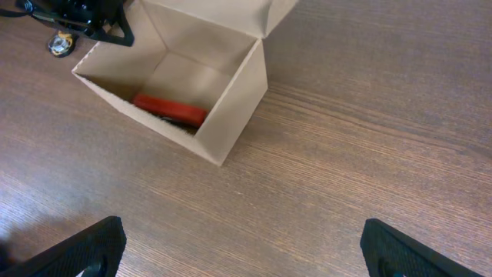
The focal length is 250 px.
sideways move to the box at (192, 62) = 3.4 in to the left.
distance from camera to the box = 15.9 in.
Gripper-view vertical move to the box = Up.
